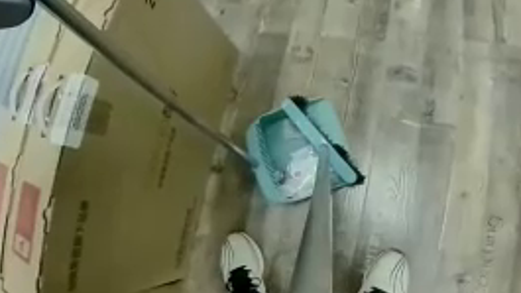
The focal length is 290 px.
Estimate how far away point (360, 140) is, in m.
0.735
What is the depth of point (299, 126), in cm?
72.7
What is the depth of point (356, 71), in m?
0.766
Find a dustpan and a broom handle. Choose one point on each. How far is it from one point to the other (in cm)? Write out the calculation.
Dustpan: pixel (286, 140), depth ≈ 75.9 cm
Broom handle: pixel (67, 18), depth ≈ 20.4 cm
Gap across the image ≈ 17.5 cm
Depth gap = 75.9 − 20.4 = 55.5 cm
Straight-line distance = √(gap across the image² + depth gap²) = √(17.5² + 55.5²) = 58.2 cm
